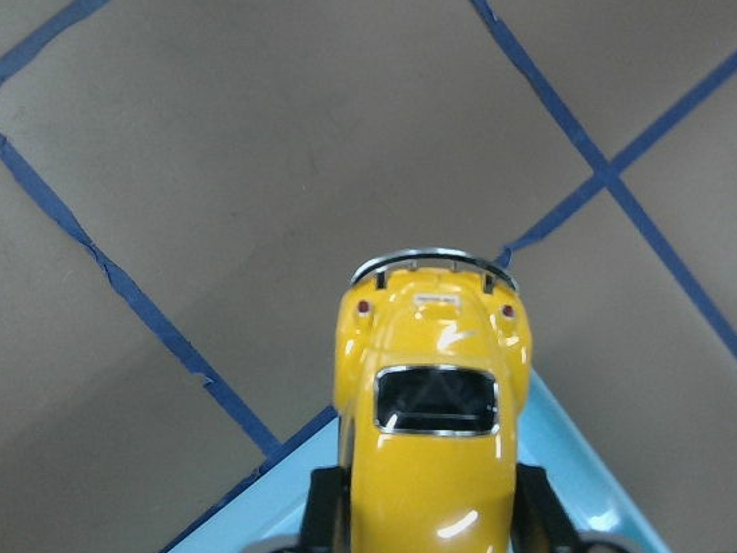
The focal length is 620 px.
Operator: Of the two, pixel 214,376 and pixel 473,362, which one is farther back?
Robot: I think pixel 214,376.
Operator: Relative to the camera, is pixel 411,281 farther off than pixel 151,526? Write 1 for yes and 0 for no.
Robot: 0
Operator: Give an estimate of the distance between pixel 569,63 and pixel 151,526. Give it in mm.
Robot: Looks like 336 millimetres.
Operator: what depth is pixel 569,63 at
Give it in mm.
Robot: Around 338 millimetres.
